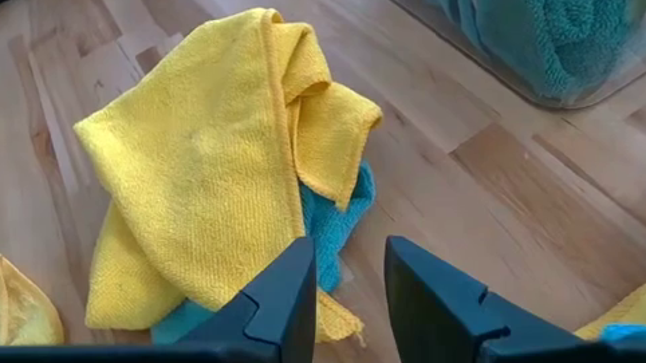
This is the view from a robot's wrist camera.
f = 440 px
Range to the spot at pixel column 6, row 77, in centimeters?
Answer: 40.0
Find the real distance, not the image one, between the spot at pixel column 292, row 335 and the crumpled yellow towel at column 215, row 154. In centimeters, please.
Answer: 18.3
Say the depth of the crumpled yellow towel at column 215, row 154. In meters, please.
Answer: 0.235
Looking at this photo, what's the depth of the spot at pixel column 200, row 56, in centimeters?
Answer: 27.1
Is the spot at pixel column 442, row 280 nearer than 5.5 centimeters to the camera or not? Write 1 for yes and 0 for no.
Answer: 0
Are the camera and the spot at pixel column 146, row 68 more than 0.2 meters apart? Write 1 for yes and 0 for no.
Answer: 1
